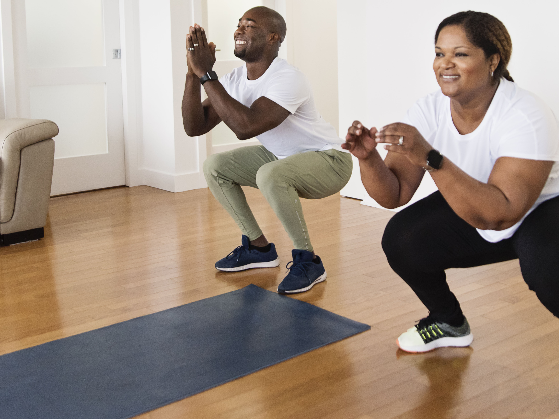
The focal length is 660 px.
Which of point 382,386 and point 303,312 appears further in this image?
point 303,312

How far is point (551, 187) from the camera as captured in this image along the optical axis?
1639 millimetres

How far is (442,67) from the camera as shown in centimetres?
161

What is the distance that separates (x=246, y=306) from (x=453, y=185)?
1.09 meters

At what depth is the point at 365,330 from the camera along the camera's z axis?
7.01 ft

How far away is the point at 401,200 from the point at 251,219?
1.14 meters

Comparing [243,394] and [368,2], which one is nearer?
[243,394]

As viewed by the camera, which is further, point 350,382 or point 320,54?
point 320,54

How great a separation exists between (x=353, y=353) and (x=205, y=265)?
1104 mm

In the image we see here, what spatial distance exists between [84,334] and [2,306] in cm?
48

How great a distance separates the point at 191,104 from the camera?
270 centimetres

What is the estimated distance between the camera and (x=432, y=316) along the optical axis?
6.49 feet

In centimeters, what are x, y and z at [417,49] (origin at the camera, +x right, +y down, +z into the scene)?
(74, -86, 356)

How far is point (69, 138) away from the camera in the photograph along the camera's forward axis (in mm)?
4531

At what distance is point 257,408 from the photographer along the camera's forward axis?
5.43 feet

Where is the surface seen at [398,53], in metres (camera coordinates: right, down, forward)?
(0.66, -0.87, 3.65)

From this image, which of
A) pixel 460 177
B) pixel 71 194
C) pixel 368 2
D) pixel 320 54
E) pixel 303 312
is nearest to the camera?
pixel 460 177

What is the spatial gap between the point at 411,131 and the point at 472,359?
0.79 m

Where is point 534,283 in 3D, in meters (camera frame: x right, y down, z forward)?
(0.62, 0.18, 1.60)

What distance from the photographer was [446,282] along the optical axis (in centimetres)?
220

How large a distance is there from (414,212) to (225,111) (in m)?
0.87

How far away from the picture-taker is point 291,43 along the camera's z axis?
5323mm

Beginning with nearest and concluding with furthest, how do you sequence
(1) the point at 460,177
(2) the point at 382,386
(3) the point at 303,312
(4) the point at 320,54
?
(1) the point at 460,177 → (2) the point at 382,386 → (3) the point at 303,312 → (4) the point at 320,54
